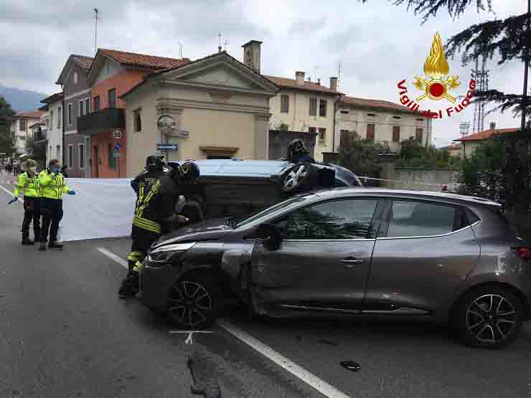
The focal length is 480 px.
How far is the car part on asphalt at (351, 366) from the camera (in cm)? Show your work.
Edge pixels: (340, 362), (360, 368)
True span ~ 18.2 cm
Apparent span = sqrt((360 - 340)**2 + (368 - 362)**2) = 21 px
Depth = focal length * true span / apparent span = 480 * 18.2 / 21 = 416.0 cm
